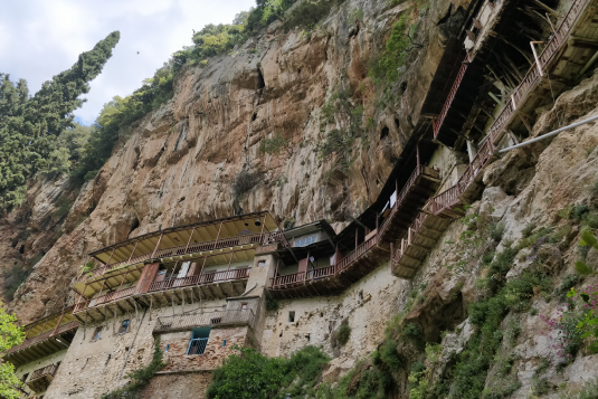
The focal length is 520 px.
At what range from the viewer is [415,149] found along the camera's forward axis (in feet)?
73.8

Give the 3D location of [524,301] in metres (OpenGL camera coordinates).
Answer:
(4.45, -2.01, -10.29)

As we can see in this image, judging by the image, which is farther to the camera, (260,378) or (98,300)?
(98,300)

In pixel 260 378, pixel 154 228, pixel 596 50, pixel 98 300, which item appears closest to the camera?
pixel 596 50

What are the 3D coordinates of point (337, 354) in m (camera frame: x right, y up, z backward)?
(1.61, -6.60, -22.07)

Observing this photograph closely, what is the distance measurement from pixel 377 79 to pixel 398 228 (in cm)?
1045

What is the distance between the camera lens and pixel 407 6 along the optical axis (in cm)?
2868

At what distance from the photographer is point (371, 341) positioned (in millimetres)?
20831

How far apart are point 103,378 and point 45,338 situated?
28.6ft

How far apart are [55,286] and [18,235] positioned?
40.7ft

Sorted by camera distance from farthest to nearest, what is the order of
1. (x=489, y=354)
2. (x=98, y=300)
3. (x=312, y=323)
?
(x=98, y=300) → (x=312, y=323) → (x=489, y=354)

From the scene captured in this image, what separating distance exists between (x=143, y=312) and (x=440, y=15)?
21.6m

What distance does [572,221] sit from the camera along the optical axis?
10576 mm

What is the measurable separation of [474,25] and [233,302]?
16.6 metres

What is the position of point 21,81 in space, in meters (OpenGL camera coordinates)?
(-30.97, 13.23, -57.29)

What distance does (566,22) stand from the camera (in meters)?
14.6

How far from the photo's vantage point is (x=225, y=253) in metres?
30.2

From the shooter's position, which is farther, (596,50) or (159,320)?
(159,320)

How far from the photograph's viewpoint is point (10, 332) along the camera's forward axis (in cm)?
2901

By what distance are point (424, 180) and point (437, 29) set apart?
6.37m

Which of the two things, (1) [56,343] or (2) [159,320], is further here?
(1) [56,343]

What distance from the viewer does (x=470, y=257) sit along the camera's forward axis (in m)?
14.5

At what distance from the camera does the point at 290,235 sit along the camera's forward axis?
29228 mm
